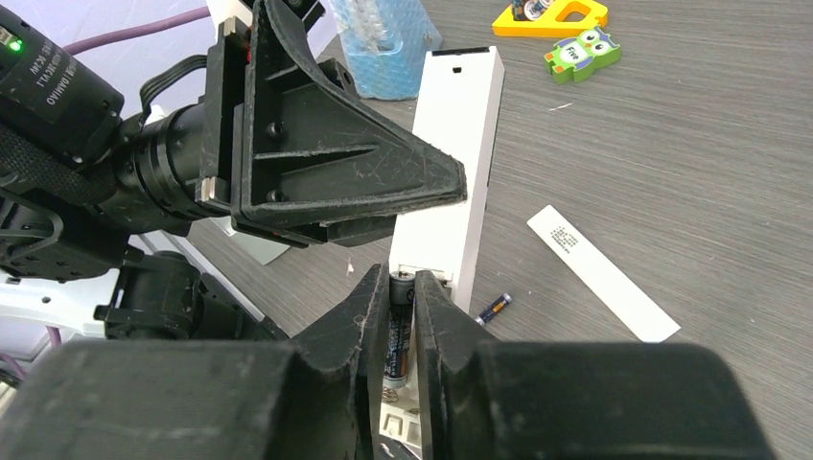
What's the distance between the gripper's fingertips and the battery at (402, 280), in millimetres?
Answer:
8 mm from the fingertips.
